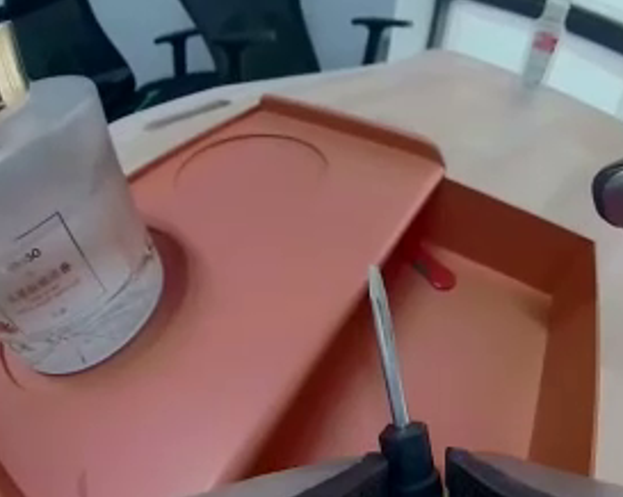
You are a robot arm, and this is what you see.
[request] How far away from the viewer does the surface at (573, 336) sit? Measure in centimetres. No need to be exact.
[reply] Around 14 centimetres
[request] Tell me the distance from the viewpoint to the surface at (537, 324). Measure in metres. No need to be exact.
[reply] Around 0.18 metres
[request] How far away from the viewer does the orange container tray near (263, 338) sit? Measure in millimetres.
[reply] Around 114 millimetres
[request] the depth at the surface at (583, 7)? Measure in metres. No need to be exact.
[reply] Around 0.84 metres
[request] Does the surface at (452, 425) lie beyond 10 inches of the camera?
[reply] No
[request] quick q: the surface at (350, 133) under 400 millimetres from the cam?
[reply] Yes
